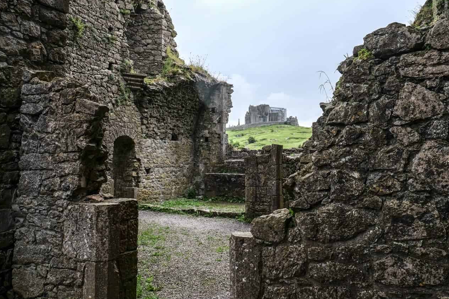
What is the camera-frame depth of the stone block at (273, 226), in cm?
300.4
